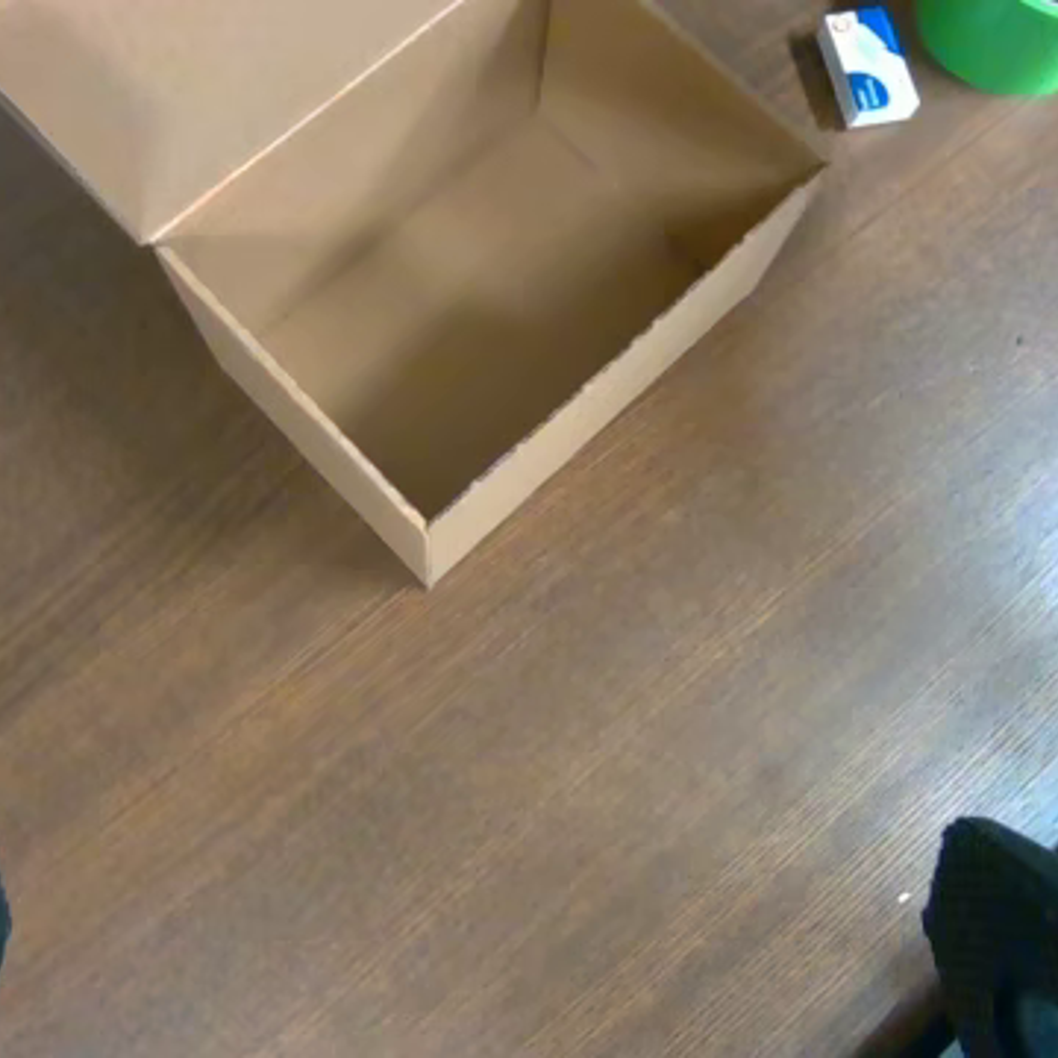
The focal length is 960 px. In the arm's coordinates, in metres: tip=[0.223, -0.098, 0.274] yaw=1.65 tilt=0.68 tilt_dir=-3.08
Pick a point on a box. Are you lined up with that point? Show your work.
Box: pixel (459, 195)
Where the gripper would land if lowered vertically: (464, 781)
Error right in the picture ≈ -0.005 m
Error up in the picture ≈ 0.255 m
Picture right, in the arm's axes = (cos(yaw), sin(yaw)) = (cos(1.65), sin(1.65)) = (-0.079, 0.997)
Picture up, in the arm's axes = (-sin(yaw), cos(yaw)) = (-0.997, -0.079)
Move = error right * picture right + error up * picture up = -0.005 * (-0.079, 0.997) + 0.255 * (-0.997, -0.079) = (-0.254, -0.025) m
Target = tip + move = (0.223, -0.098) + (-0.254, -0.025) = (-0.031, -0.123) m
Distance to move = sqrt((-0.254)^2 + (-0.025)^2) = 0.255 m
Lined up (within 0.02 m)? 0.255 >= 0.02, so no
